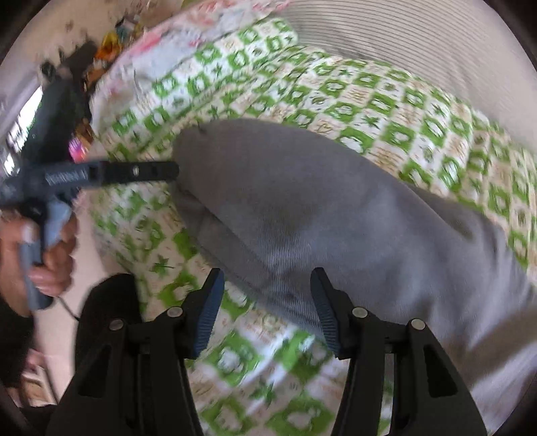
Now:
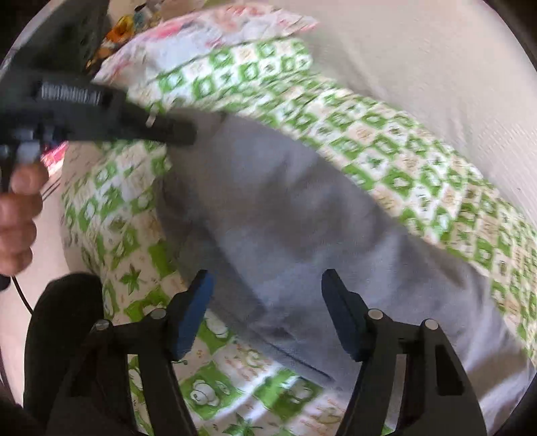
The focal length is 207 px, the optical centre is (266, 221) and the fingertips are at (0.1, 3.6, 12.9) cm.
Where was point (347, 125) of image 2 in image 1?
[341, 90]
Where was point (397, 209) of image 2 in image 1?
[400, 163]
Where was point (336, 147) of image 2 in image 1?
[332, 112]
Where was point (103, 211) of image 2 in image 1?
[128, 215]
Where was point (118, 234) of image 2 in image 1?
[144, 232]
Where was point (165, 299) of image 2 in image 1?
[192, 279]
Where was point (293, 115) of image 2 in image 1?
[287, 91]
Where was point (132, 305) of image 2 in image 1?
[164, 289]
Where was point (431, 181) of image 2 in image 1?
[434, 132]
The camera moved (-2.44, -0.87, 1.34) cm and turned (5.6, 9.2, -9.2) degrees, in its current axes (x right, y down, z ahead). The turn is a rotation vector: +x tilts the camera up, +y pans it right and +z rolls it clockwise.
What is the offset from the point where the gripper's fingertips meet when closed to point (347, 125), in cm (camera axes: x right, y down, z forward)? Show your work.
In image 1: (341, 90)
Lens distortion: too large to triangulate
Depth by eye ≈ 26.2 cm
Right of the camera ≈ 11.8 cm
Down from the camera ≈ -14.0 cm
From the fingertips = (right, down, depth) - fingertips = (11.8, -14.0, 26.2) - (0.1, 3.6, 12.9) = (11.7, -17.6, 13.3) cm
Between the fingers? no
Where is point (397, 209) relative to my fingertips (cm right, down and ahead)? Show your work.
In image 1: (400, 163)
Lens distortion: too large to triangulate
Depth by eye ≈ 19.0 cm
Right of the camera ≈ 14.0 cm
Down from the camera ≈ -1.3 cm
From the fingertips = (right, down, depth) - fingertips = (14.0, -1.3, 19.0) - (0.1, 3.6, 12.9) = (13.9, -4.9, 6.1) cm
Between the fingers? no
